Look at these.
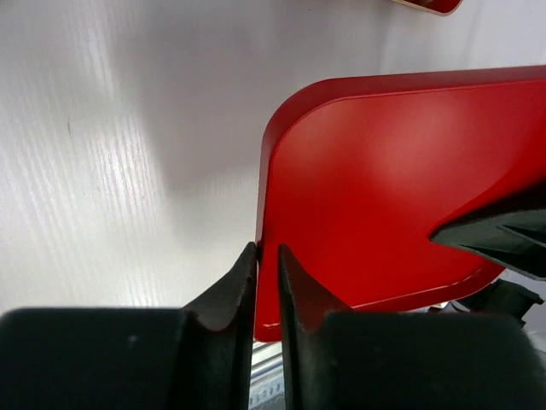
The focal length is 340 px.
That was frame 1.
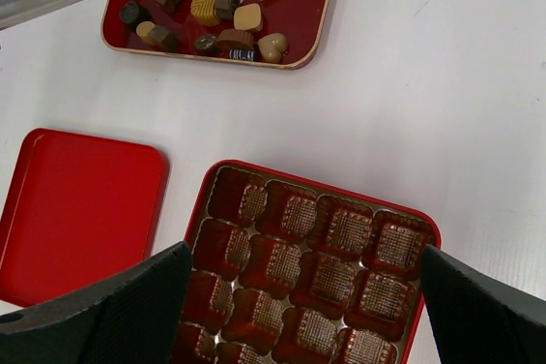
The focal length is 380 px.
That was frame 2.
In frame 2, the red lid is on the left.
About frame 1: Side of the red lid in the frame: right.
